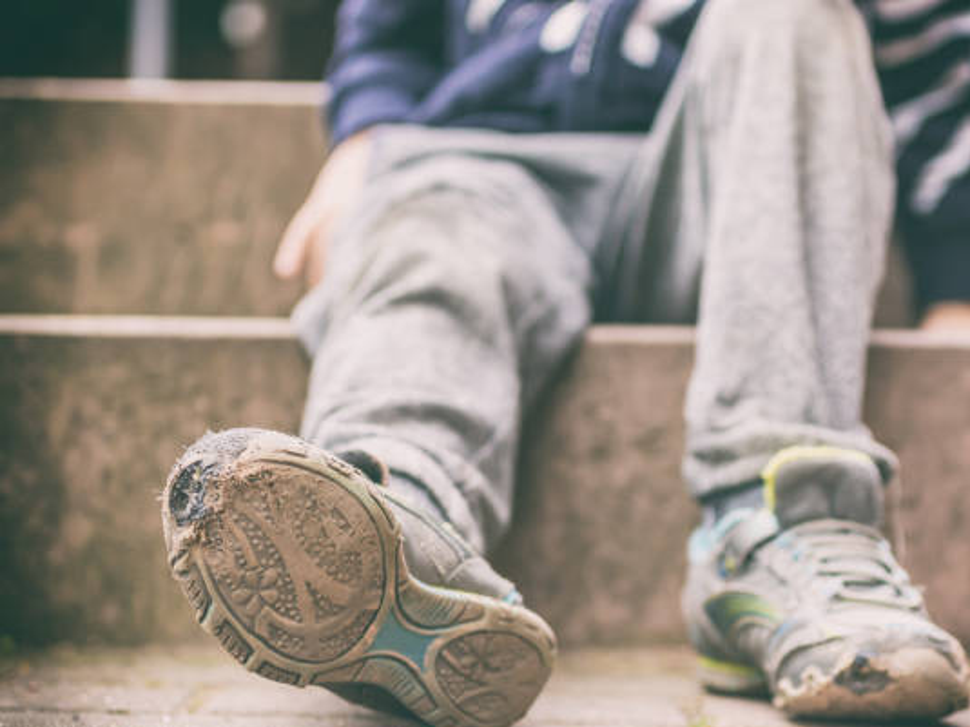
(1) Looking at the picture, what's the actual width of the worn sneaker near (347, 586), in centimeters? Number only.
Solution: 9.3
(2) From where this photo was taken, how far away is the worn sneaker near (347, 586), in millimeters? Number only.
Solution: 714
